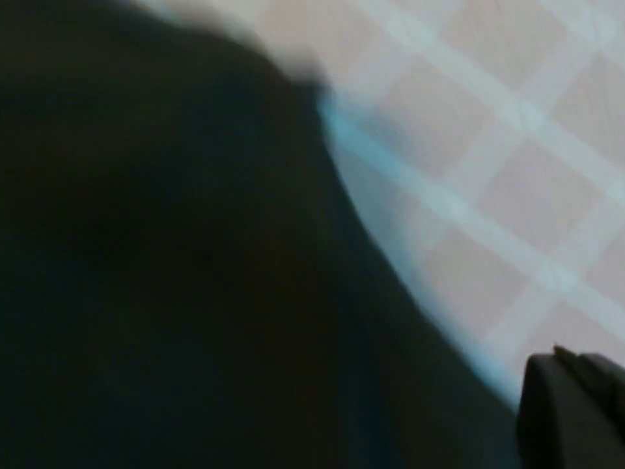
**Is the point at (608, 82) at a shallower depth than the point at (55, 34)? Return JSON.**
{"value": false}

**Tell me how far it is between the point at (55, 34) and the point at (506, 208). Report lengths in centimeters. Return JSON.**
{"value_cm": 14.0}

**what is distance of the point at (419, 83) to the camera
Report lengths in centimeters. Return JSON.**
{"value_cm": 18.3}

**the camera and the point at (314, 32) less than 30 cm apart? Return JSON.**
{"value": true}

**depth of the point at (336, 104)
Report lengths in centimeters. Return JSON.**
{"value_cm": 18.1}

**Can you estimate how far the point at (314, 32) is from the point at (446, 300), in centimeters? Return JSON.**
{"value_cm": 9.3}

